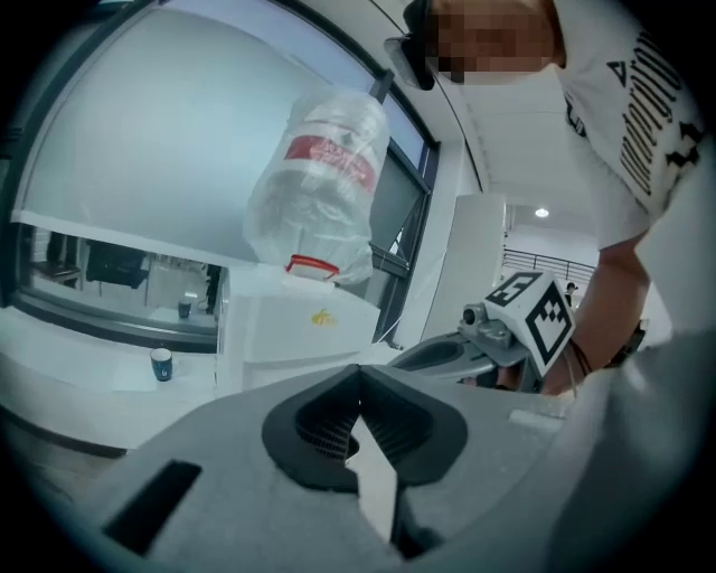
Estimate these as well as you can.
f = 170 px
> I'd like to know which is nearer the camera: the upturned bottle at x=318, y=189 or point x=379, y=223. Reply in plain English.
Of the upturned bottle at x=318, y=189 and point x=379, y=223, nearest the camera position is the upturned bottle at x=318, y=189.
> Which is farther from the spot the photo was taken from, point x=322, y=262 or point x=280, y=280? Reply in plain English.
Checking point x=322, y=262 against point x=280, y=280, the farther from the camera turns out to be point x=322, y=262.
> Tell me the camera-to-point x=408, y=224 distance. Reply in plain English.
Seen from the camera, point x=408, y=224 lies at a depth of 1543 mm.
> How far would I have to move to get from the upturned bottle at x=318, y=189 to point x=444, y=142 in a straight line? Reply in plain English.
Going straight from the upturned bottle at x=318, y=189 to point x=444, y=142 covers 2131 mm.
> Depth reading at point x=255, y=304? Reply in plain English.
From the lens, point x=255, y=304 is about 200 mm away.
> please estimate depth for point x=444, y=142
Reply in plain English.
Point x=444, y=142 appears at a camera distance of 1455 mm.
